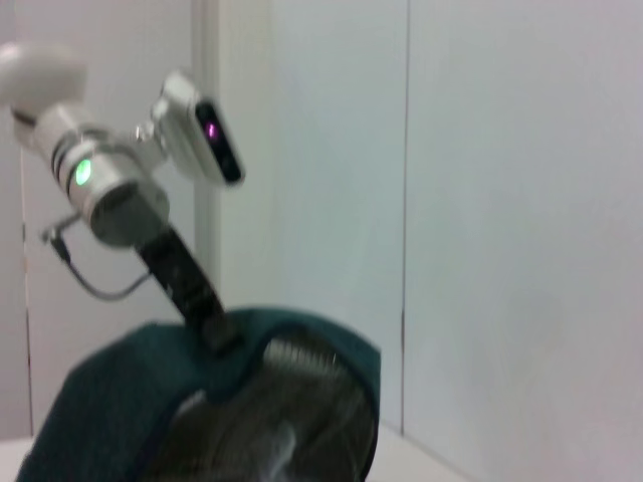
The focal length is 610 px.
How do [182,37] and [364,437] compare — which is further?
[182,37]

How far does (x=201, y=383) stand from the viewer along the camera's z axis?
1.003ft

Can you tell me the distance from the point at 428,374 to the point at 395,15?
38.0cm

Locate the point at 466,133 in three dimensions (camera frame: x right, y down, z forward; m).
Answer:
(0.128, -0.101, 0.563)

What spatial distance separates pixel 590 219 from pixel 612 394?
0.443ft

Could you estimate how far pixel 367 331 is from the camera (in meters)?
0.743

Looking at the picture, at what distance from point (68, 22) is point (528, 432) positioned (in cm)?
96.5

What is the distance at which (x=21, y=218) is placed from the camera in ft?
4.011

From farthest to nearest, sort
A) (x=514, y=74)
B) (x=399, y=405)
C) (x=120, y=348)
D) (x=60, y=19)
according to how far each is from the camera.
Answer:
(x=60, y=19) > (x=399, y=405) > (x=514, y=74) > (x=120, y=348)

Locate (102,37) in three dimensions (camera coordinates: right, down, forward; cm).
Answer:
(-38.9, -35.5, 106.1)

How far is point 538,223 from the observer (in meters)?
0.510

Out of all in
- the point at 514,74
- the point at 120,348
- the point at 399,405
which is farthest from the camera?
the point at 399,405

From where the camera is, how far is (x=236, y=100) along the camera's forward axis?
0.976 m

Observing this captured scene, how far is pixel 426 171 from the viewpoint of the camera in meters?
0.619

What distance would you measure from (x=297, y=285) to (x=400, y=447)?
0.270 metres

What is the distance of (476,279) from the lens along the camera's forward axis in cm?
58.1

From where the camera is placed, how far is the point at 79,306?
126.2cm

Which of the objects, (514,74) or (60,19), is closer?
(514,74)

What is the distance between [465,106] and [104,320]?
3.186 ft

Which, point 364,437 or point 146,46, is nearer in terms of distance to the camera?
point 364,437

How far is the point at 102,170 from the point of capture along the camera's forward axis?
41.6 centimetres

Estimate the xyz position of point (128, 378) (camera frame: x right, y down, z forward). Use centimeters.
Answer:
(-9.6, 6.5, 29.3)

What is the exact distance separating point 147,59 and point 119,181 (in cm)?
75.4
